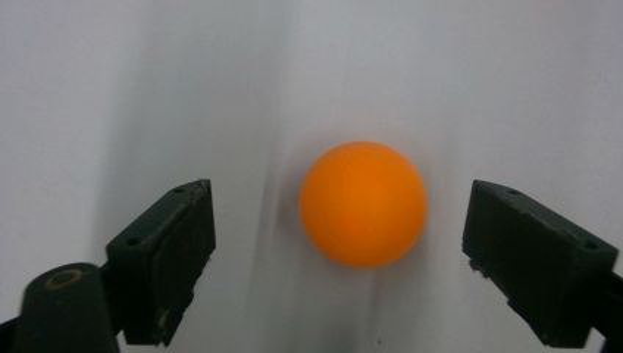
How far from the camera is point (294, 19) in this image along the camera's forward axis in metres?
0.135

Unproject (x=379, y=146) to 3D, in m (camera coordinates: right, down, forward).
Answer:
(0.021, -0.009, 0.100)

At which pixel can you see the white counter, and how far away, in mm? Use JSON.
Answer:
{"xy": [110, 96], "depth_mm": 143}

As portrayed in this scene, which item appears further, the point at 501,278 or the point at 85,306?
the point at 501,278

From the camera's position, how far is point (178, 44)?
141 mm

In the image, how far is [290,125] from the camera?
0.437ft

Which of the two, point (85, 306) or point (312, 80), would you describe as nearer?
point (85, 306)

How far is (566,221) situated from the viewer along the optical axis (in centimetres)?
6.7

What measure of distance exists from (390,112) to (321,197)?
0.055 m

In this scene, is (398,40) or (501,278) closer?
(501,278)

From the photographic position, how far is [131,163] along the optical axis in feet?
0.461

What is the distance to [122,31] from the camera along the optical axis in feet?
0.473

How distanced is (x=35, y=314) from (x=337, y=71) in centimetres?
11.8

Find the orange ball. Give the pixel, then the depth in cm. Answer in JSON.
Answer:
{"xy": [363, 203], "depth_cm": 9.0}

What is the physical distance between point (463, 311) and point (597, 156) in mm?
77

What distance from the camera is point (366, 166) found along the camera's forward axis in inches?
3.61

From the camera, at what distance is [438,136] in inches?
4.96

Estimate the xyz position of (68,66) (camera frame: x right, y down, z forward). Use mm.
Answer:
(-113, -51, 147)

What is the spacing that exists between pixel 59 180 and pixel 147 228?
112 mm
